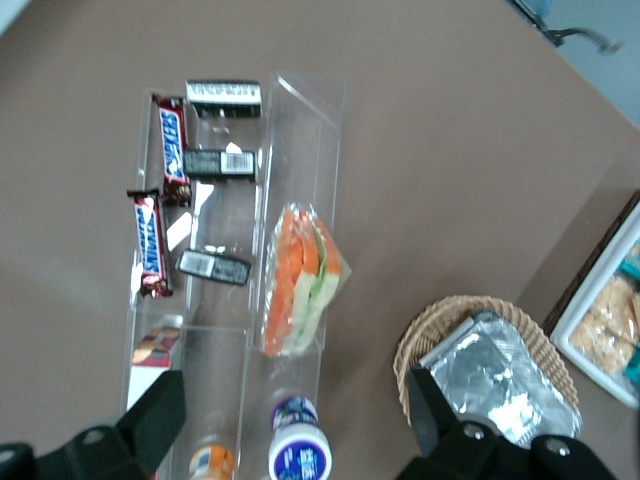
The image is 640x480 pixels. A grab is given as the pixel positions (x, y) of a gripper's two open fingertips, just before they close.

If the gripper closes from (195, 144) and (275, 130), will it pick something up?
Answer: No

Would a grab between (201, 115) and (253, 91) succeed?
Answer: No

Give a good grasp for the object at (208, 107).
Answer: [[222, 131], [232, 75]]

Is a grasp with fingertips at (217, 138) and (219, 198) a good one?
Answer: Yes

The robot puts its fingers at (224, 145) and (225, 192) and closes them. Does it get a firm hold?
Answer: Yes

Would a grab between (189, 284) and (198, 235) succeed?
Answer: Yes

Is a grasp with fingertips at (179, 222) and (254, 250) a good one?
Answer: No

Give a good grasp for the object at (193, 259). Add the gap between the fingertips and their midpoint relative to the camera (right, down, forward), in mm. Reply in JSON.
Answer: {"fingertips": [[212, 286], [223, 242]], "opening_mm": 50, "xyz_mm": [-118, 26, 426]}

